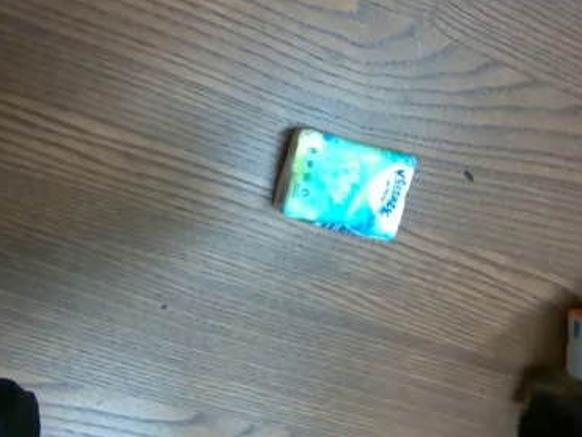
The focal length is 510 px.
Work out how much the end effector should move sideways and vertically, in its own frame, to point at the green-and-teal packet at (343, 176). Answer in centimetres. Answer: Right: 4.0 centimetres, down: 3.1 centimetres.
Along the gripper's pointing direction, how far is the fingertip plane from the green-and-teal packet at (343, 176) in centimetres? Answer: ~21.1 centimetres.
